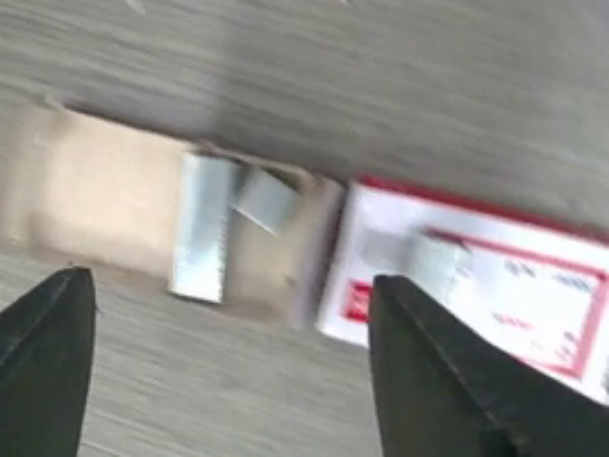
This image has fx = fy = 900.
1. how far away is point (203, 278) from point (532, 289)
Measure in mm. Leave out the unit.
80
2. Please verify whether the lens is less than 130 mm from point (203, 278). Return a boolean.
false
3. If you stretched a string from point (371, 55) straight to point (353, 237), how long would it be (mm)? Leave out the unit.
45
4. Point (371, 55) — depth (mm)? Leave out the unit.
218
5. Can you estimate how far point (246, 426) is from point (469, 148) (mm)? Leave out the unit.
94
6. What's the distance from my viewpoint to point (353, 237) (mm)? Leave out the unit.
215
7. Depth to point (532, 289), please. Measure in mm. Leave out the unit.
215
